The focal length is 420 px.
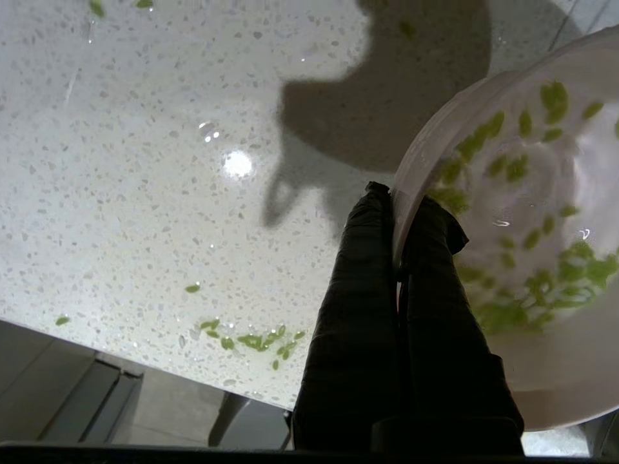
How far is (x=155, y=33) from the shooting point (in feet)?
0.729

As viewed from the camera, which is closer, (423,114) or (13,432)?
(423,114)

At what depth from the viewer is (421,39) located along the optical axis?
232mm

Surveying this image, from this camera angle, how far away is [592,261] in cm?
15.1

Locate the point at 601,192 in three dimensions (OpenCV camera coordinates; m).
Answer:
(0.107, -0.015, 0.145)

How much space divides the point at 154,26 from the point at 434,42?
14.8 cm

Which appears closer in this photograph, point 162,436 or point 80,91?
point 80,91

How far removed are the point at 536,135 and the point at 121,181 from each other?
0.211 metres

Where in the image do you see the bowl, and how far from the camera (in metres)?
(618,309), 0.146 metres

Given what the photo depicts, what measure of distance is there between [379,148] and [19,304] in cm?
23.3

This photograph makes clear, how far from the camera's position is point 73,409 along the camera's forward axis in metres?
0.982

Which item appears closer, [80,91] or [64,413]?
[80,91]

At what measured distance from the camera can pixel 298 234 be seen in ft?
0.868

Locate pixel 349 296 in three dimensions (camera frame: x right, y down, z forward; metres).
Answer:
(0.009, 0.014, 0.092)

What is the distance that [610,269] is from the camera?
149 mm

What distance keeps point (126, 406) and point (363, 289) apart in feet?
4.069

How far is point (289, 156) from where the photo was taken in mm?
248

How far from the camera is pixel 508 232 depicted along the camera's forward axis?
0.153 m
